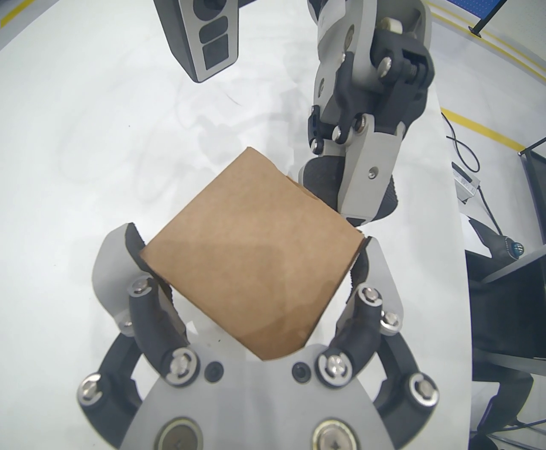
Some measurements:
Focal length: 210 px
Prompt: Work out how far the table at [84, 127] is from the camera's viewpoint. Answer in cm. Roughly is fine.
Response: Roughly 18 centimeters

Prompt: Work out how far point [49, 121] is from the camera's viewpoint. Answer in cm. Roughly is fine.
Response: Roughly 18 centimeters

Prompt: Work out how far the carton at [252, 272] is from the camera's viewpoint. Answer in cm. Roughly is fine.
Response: Roughly 9 centimeters

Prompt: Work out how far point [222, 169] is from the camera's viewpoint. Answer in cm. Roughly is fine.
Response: Roughly 20 centimeters

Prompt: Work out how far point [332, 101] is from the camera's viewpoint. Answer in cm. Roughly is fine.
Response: Roughly 11 centimeters

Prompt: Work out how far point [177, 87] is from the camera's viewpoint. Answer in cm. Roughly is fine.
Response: Roughly 22 centimeters

